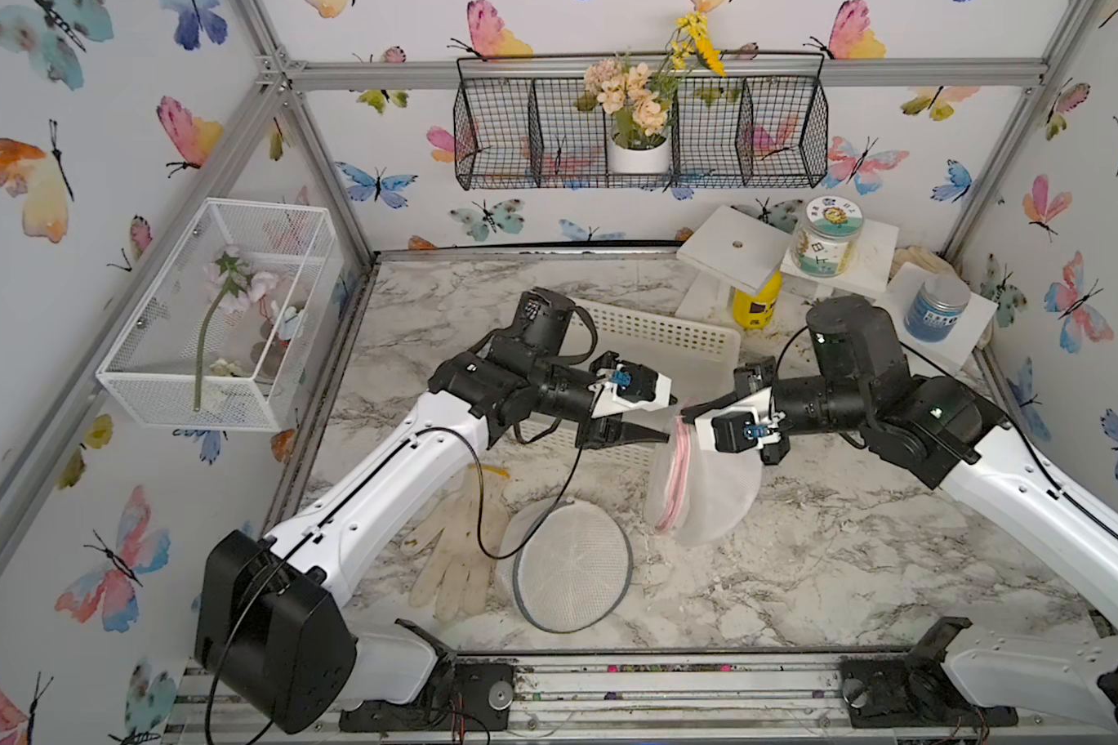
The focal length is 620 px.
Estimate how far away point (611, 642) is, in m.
0.799
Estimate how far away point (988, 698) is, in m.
0.619
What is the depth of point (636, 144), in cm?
93.8
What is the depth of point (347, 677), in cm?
46.0
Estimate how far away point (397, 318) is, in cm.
114.8
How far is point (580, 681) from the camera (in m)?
0.769
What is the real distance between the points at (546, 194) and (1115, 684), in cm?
105.9
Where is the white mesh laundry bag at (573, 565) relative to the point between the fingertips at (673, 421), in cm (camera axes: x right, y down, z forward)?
-12.3, 20.8, 10.4
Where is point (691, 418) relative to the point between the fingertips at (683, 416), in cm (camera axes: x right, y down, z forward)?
0.6, 0.0, -1.6
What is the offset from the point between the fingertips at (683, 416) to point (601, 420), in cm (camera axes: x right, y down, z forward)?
-8.8, 0.0, -2.4
